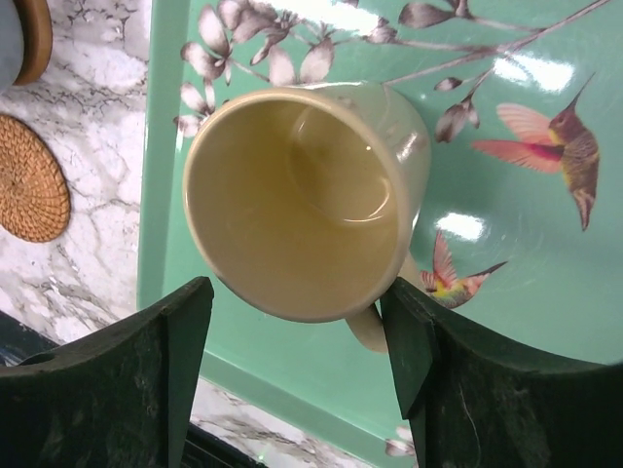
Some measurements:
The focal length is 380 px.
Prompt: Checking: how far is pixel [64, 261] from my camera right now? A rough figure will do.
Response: 13 in, roughly.

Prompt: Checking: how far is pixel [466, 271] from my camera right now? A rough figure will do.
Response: 8 in, roughly.

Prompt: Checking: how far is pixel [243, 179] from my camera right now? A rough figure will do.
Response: 6 in, roughly.

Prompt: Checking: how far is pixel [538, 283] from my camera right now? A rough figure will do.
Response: 8 in, roughly.

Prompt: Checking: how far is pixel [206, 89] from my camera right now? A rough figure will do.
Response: 9 in, roughly.

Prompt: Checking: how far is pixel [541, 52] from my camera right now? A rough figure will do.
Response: 6 in, roughly.

